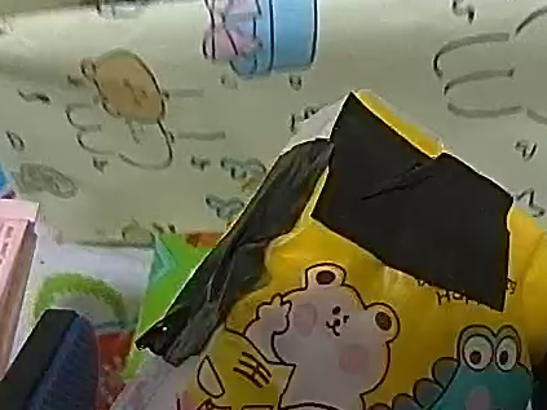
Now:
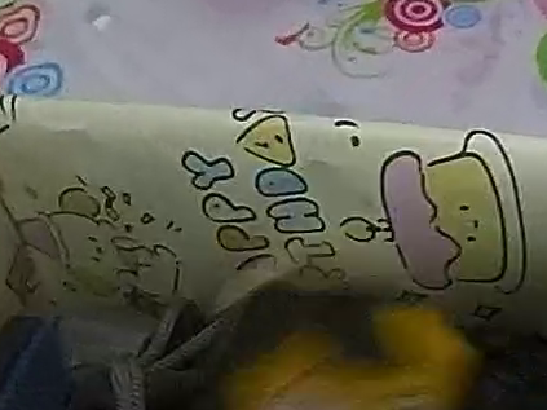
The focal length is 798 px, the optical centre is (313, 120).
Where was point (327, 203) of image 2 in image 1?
out of view
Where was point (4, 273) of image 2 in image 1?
out of view
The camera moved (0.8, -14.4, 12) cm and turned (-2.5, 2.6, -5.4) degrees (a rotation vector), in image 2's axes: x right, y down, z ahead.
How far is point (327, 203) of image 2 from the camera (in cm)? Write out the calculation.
In image 1: out of view, so can't triangulate
Depth: about 17.9 cm
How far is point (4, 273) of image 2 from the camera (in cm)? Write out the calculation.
In image 1: out of view, so can't triangulate
Depth: about 20.6 cm
